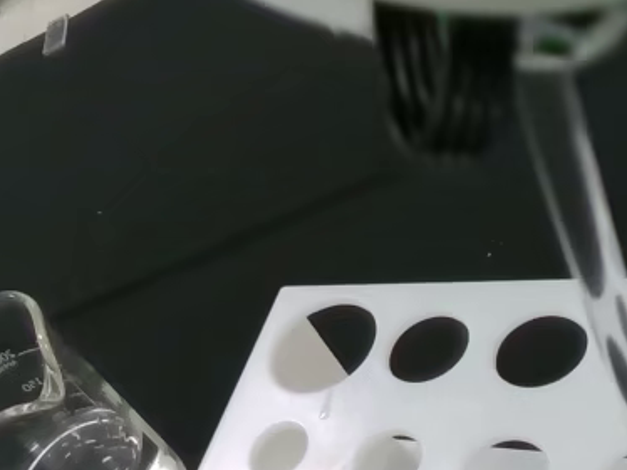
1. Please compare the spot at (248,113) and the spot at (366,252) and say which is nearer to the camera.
The spot at (366,252) is nearer.
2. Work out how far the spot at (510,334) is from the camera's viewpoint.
It's roughly 24.8 cm from the lens.
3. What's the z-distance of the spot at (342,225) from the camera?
The depth is 44.7 cm.
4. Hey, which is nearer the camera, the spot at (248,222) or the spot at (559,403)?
The spot at (559,403), it seems.
